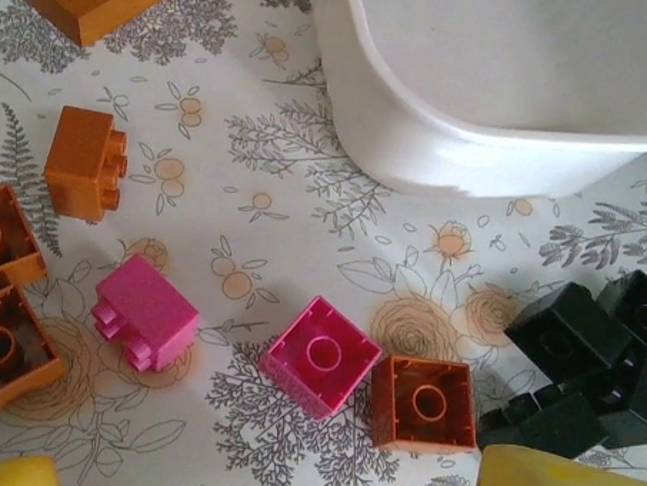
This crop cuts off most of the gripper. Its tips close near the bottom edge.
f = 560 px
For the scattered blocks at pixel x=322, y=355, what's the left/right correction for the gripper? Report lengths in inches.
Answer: My estimate is 0.8 in to the right.
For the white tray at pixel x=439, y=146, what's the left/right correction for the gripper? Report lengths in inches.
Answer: My estimate is 2.5 in to the right.
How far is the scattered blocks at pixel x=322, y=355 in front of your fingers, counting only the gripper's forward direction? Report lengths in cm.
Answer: Approximately 10.2 cm.
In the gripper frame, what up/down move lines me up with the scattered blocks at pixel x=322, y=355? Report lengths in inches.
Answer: Go 1.7 in down.
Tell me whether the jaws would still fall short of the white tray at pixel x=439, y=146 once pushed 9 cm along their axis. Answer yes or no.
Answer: Yes.
